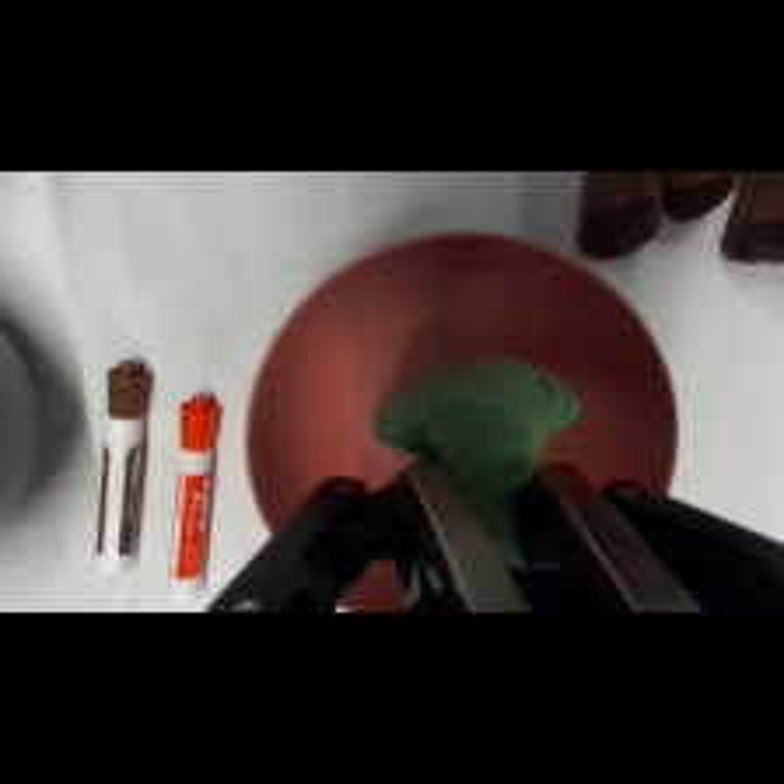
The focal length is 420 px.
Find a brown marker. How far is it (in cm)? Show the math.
Position in the image: (124, 463)
Edge pixels: (117, 573), (130, 363)
Apparent size = √((130 − 117)² + (573 − 363)²) = 210 px
Actual size ≈ 12.3 cm
Distance from the camera = focal length × actual size ÷ apparent size = 420 × 12.3 ÷ 210 = 24.6 cm
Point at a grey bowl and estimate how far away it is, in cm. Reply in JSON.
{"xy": [22, 428], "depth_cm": 20.5}
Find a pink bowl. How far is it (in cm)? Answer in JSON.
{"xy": [334, 369], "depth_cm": 21.2}
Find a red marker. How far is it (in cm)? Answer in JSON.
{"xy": [194, 495], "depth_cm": 23.2}
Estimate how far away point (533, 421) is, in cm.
13.0
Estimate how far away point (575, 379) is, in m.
0.209
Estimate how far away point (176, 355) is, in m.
0.230
